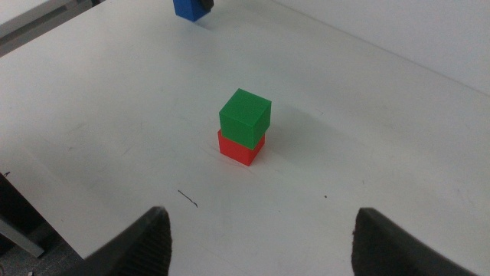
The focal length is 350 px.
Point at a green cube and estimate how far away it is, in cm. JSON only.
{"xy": [246, 111], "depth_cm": 44.3}
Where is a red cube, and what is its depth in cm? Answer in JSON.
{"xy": [237, 152], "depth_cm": 49.6}
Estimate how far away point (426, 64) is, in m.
0.631
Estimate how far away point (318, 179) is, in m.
0.494
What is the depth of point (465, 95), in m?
0.591
